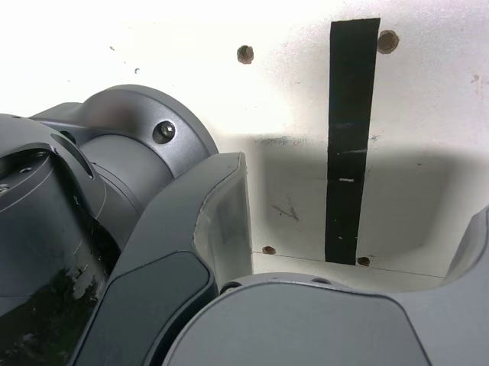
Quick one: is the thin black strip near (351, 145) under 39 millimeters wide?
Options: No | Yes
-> Yes
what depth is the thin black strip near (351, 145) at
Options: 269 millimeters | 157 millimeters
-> 157 millimeters
